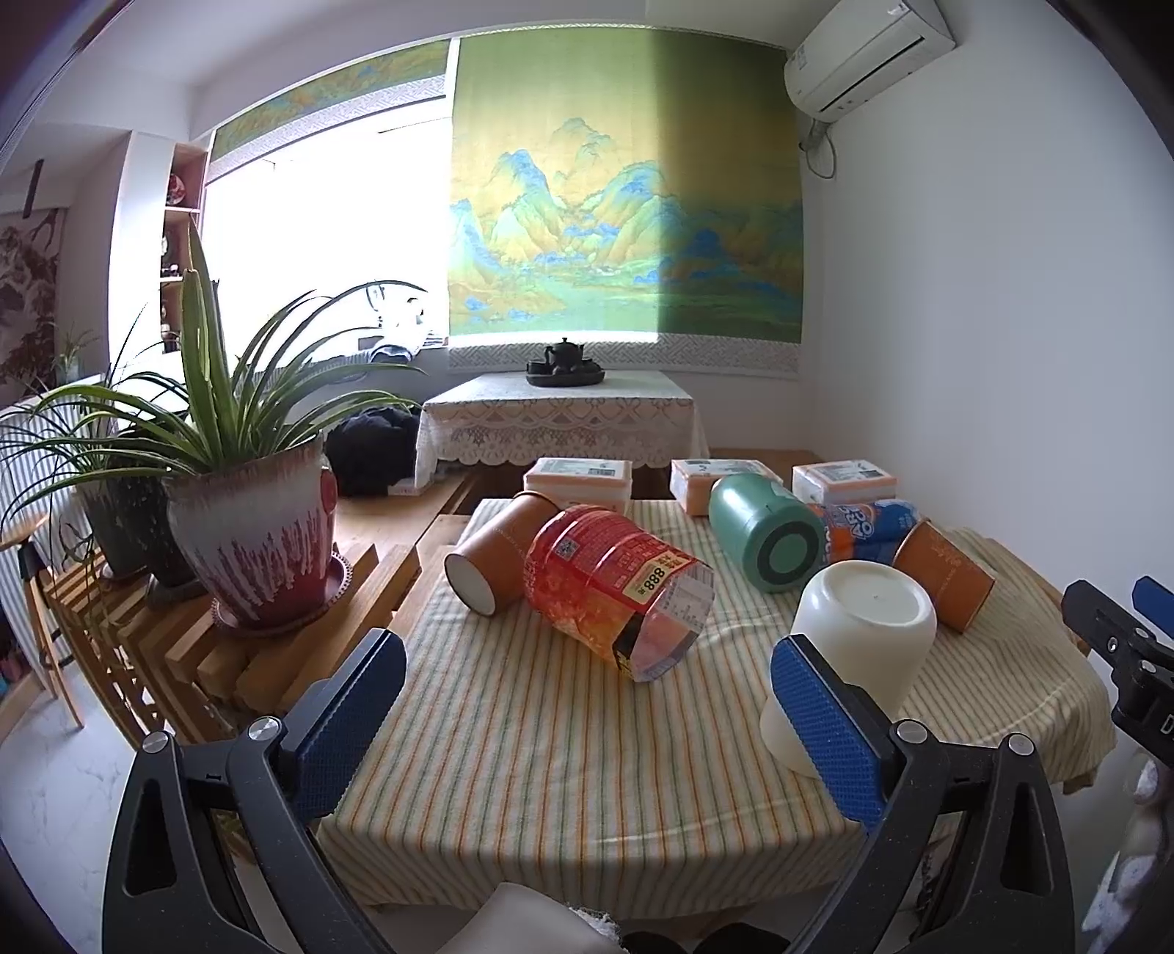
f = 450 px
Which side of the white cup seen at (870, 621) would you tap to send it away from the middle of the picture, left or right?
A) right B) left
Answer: B
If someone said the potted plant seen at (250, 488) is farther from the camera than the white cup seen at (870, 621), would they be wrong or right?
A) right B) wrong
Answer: A
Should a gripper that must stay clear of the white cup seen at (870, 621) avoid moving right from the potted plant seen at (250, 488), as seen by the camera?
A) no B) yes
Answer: B
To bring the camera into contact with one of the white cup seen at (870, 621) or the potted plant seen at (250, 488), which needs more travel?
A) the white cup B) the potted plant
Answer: B
